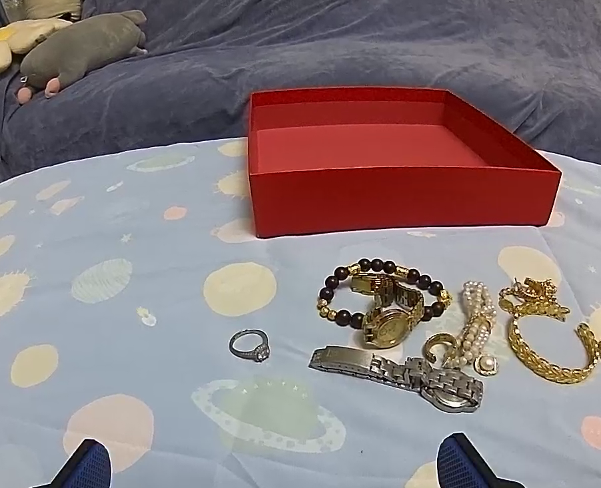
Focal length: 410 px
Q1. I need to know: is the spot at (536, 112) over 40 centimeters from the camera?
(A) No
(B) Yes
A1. B

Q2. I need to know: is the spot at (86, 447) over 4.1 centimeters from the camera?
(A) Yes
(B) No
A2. A

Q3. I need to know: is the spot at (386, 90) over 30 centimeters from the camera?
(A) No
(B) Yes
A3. B

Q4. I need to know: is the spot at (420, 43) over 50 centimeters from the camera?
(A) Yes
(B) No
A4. A

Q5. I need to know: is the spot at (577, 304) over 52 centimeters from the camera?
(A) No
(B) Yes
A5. A

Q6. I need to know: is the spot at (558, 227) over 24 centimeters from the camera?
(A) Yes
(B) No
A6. A

